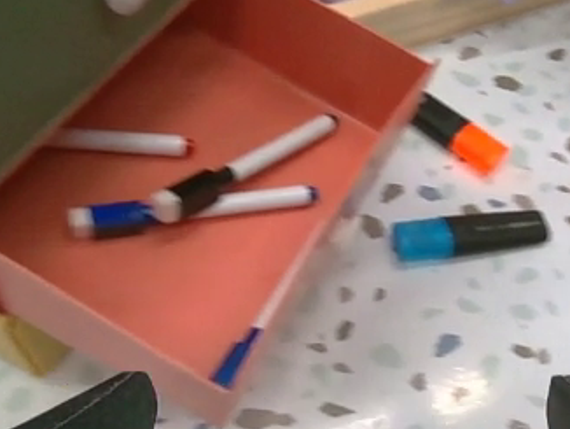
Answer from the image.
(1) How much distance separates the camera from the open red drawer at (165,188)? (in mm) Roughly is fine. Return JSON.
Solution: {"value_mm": 309}
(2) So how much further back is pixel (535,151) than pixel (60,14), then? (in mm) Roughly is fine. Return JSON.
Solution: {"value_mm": 243}
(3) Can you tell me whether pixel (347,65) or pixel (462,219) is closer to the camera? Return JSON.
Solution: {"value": "pixel (347,65)"}
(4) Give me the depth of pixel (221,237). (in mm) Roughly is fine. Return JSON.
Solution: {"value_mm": 323}
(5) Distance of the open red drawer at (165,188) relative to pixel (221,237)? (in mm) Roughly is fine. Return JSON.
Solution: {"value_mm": 34}
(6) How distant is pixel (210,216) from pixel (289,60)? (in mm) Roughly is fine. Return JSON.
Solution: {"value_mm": 98}
